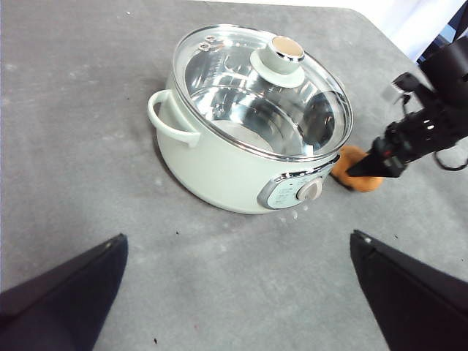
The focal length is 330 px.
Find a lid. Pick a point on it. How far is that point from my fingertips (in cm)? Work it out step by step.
Where the fingertips would meet: pixel (239, 243), depth ≈ 13.3 cm
Lid: pixel (260, 112), depth ≈ 52.5 cm
Forward = object depth - fingertip depth = 52.5 - 13.3 = 39.2 cm
Right of the fingertips ≈ 3.4 cm
Down from the fingertips ≈ -12.7 cm
Straight-line distance = sqrt(forward^2 + right^2 + down^2) = sqrt(39.2^2 + 3.4^2 + (-12.7)^2) = 41.3 cm
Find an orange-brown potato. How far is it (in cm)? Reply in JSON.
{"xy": [352, 155], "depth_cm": 52.7}
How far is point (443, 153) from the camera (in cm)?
71.4
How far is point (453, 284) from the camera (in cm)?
8.8
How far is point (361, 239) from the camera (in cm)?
12.4
